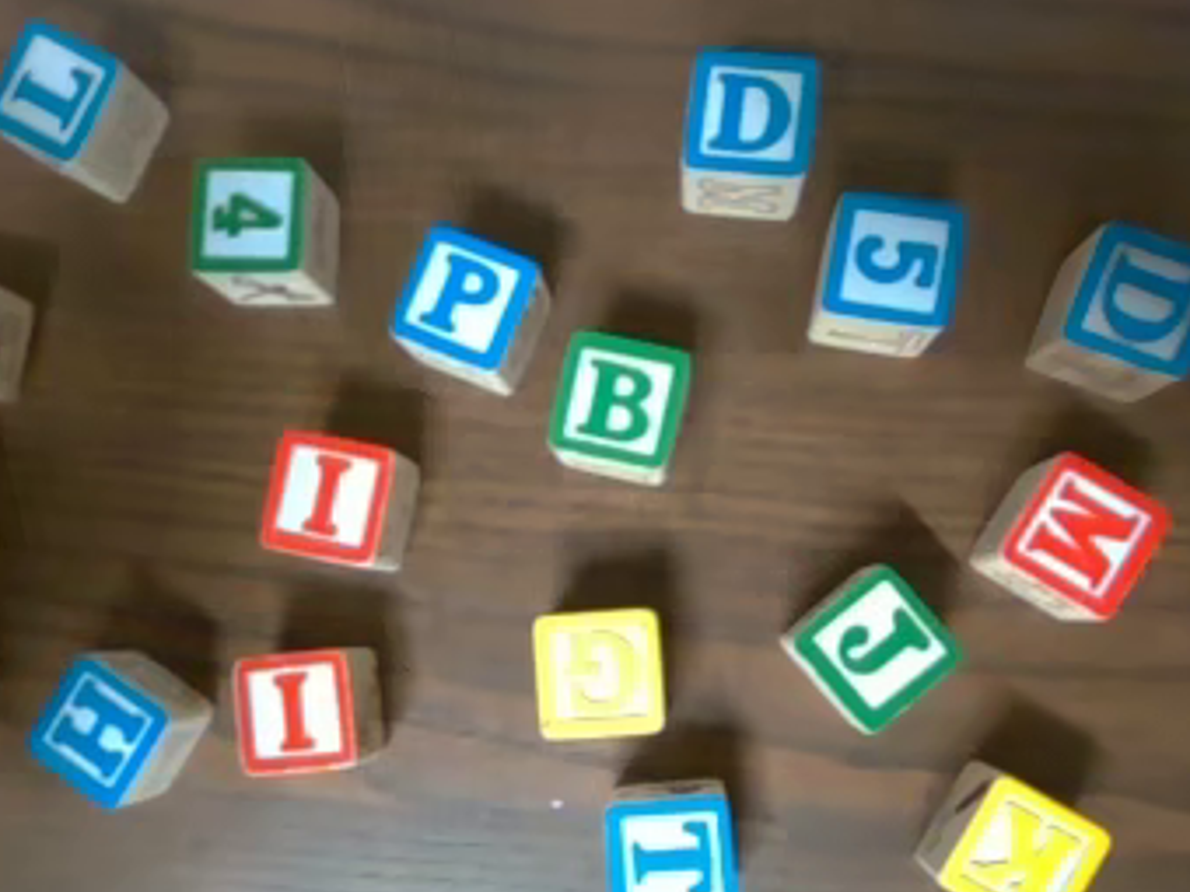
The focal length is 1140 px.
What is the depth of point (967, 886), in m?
0.27
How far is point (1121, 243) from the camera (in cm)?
26.4
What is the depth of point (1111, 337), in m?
0.26
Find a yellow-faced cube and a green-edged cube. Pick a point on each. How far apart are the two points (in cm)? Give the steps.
Yellow-faced cube: pixel (600, 652), depth ≈ 27.7 cm
Green-edged cube: pixel (621, 393), depth ≈ 27.7 cm
Offset in the image plane ≈ 6.3 cm
Depth offset = 27.7 - 27.7 = 0.0 cm
Distance = sqrt(offset in the image plane^2 + depth offset^2) = sqrt(6.3^2 + 0.0^2) = 6.3 cm
